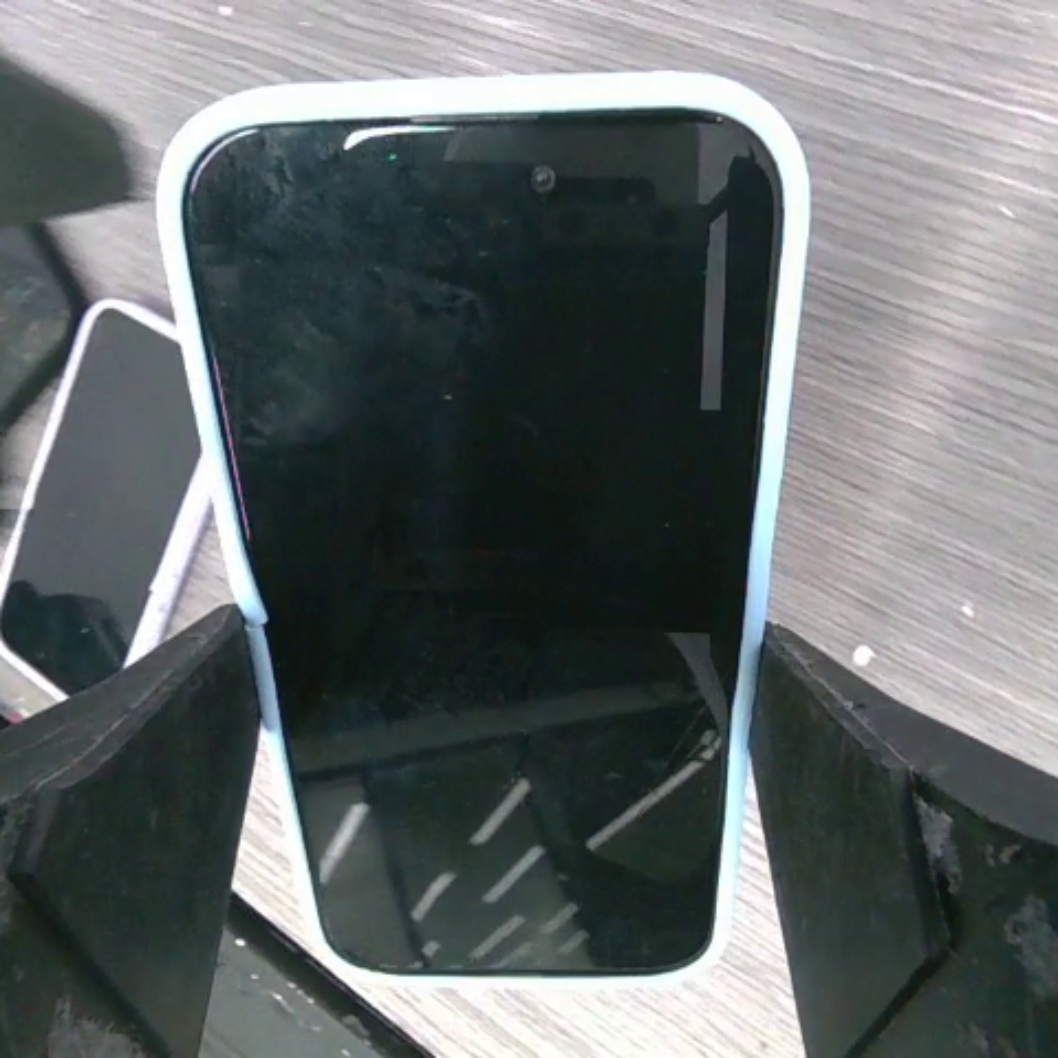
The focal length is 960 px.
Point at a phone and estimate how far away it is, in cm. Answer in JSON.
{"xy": [483, 263], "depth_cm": 11.1}
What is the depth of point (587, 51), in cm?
28.4
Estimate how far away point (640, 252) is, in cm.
11.0
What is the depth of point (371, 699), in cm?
14.1
